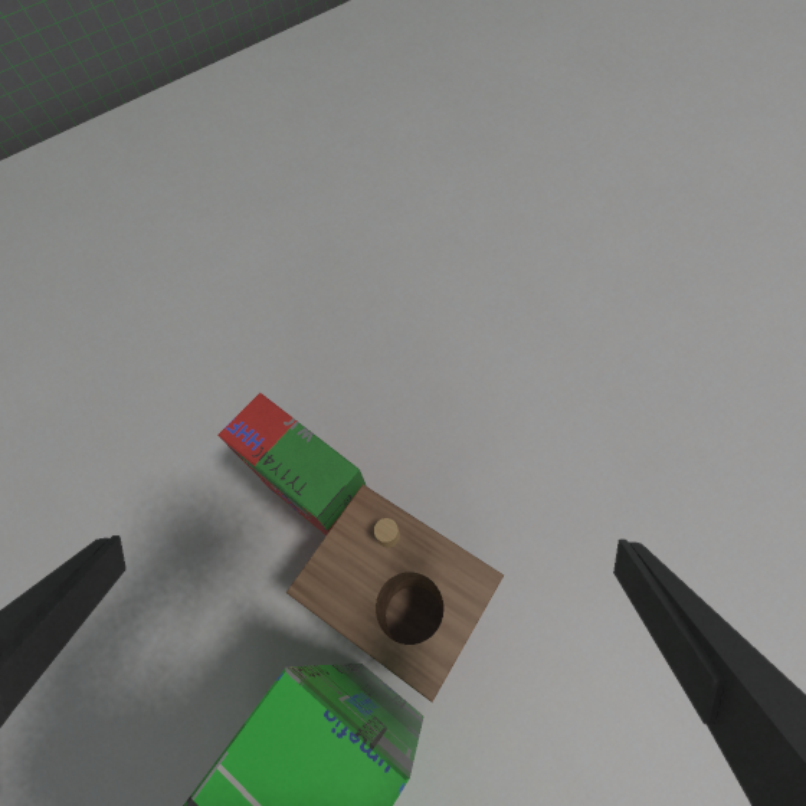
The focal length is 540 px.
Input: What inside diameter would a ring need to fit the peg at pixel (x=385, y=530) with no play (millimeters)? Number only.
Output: 10
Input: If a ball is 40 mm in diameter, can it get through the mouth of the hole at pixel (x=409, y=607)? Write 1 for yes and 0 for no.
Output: 0
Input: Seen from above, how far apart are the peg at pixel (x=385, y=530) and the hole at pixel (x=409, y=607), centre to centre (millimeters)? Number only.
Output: 30
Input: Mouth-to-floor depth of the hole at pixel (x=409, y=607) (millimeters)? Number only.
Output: 50
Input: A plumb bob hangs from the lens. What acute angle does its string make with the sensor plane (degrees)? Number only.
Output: 64
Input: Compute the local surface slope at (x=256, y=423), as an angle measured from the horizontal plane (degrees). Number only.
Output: 0
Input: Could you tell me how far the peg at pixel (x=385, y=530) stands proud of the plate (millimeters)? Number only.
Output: 12
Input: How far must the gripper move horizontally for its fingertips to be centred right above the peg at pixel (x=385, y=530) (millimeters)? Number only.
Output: 29
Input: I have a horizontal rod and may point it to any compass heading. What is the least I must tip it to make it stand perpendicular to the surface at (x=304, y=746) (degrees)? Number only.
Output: 90
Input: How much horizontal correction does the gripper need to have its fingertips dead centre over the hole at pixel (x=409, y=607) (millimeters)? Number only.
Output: 2
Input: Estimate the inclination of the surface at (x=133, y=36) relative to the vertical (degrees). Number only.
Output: 0
